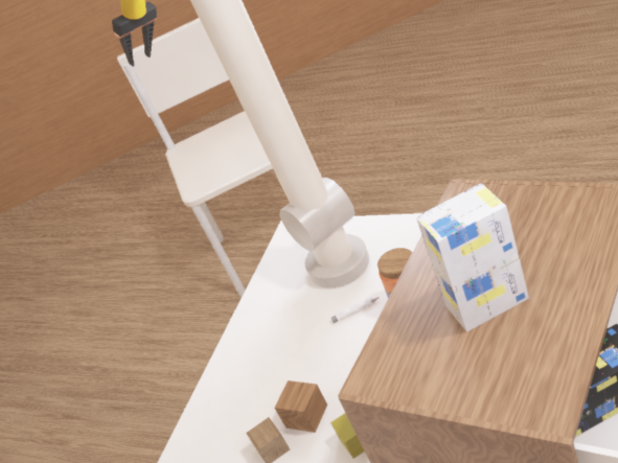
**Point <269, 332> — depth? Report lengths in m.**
1.58 m

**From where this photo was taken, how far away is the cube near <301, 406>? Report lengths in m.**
1.34 m

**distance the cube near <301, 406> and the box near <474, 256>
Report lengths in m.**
0.45 m

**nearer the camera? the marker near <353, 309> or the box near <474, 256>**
The box

